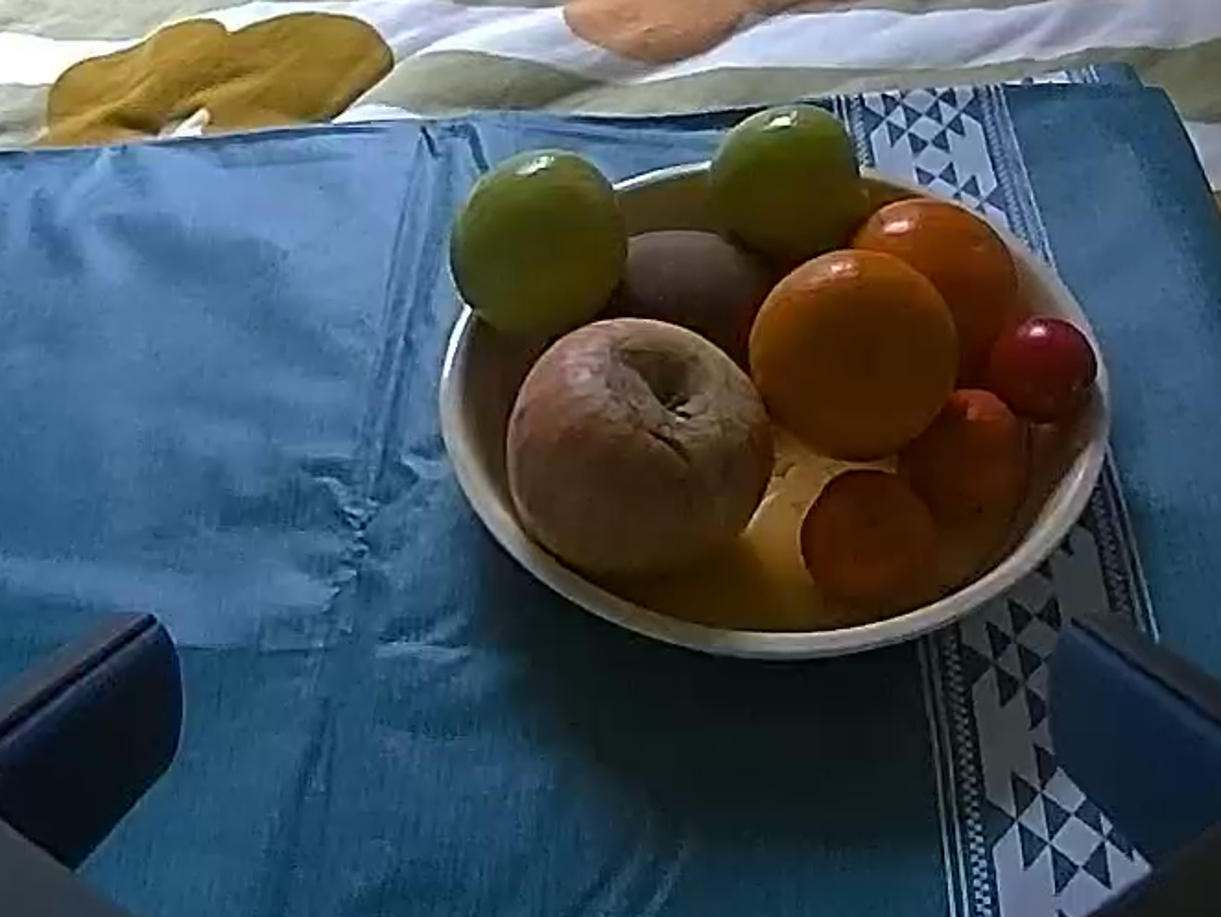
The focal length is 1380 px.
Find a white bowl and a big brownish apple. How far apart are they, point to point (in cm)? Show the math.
White bowl: at (1070, 502), depth ≈ 36.7 cm
Big brownish apple: at (637, 447), depth ≈ 34.9 cm
Gap in the image plane ≈ 12.3 cm
Depth gap = 36.7 - 34.9 = 1.8 cm
Total distance = √(gap in the image plane² + depth gap²) = √(12.3² + 1.8²) = 12.4 cm
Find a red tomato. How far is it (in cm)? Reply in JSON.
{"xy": [1043, 364], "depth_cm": 39.2}
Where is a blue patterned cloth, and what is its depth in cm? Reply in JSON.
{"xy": [144, 425], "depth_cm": 45.9}
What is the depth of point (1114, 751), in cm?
11.4
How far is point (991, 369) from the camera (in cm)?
40.2
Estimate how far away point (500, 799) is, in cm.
34.9
